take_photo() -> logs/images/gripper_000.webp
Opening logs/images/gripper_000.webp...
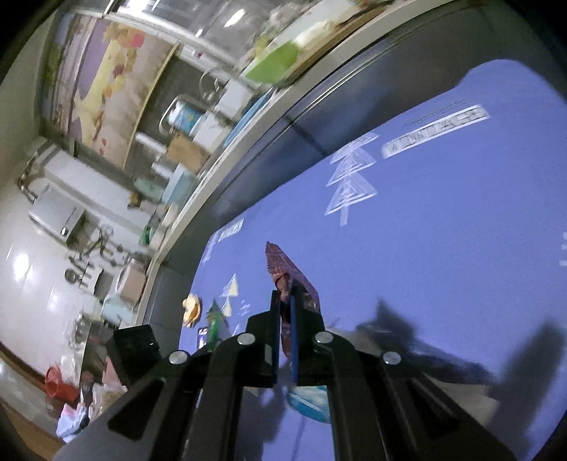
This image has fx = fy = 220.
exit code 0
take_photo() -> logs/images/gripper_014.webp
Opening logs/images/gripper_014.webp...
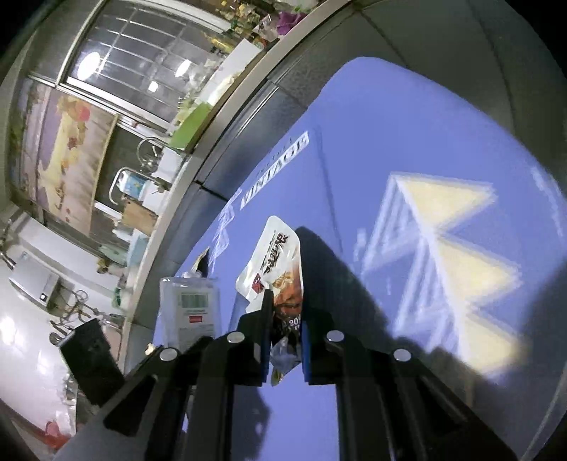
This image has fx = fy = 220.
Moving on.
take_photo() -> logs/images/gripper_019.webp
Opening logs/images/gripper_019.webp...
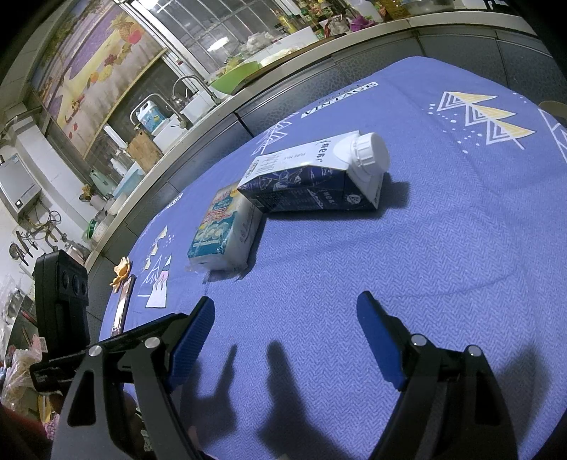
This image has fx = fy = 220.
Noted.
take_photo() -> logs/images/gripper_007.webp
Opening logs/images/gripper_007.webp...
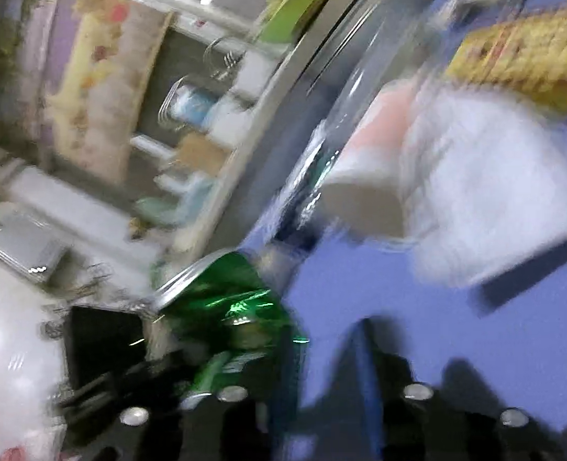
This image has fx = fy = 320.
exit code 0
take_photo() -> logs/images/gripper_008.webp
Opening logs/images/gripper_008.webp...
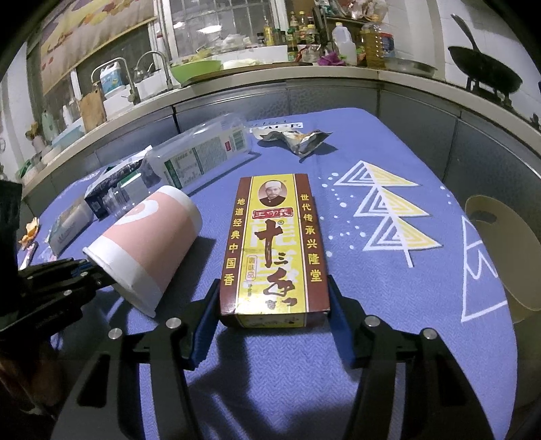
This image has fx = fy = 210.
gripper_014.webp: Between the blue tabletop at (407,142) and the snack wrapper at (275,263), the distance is 0.14 m.
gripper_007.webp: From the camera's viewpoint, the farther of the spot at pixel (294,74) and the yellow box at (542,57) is the spot at pixel (294,74).
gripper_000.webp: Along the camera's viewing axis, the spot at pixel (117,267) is 1.35 m out.
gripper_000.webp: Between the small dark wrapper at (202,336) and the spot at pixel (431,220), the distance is 0.53 m.
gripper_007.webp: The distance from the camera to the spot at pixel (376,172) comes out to 0.13 m.
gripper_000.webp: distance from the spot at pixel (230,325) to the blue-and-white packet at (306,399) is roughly 0.27 m
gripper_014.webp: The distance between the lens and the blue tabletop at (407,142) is 0.13 m.
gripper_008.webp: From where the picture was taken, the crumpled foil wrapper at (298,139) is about 0.24 m away.
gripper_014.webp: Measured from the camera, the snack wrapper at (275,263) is 0.15 m away.
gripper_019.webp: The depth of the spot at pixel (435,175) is 0.13 m.
